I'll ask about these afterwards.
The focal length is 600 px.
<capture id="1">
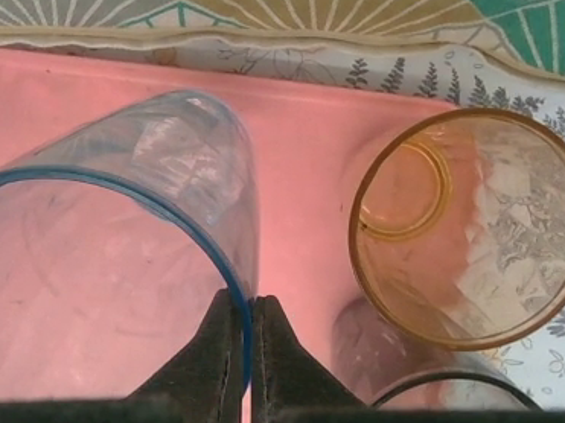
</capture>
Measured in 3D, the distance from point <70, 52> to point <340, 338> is 22.1 cm.
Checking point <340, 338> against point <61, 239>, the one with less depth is point <61, 239>.
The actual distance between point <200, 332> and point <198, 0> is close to 16.7 cm.
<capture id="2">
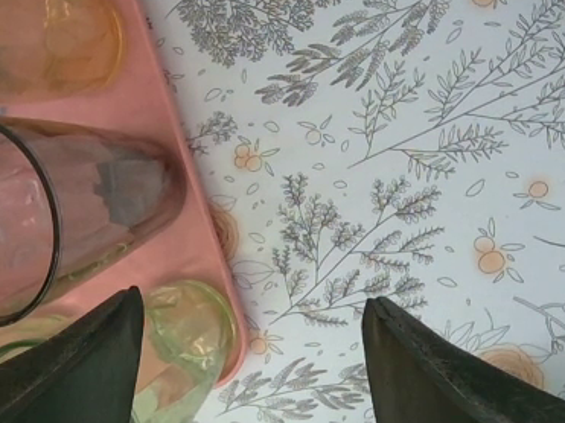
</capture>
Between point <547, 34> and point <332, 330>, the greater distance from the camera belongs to point <332, 330>.
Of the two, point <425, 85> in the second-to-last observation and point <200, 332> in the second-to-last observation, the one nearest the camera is point <200, 332> in the second-to-last observation.
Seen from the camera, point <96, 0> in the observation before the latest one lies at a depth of 23.9 cm.
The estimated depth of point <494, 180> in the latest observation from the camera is 30.5 cm.
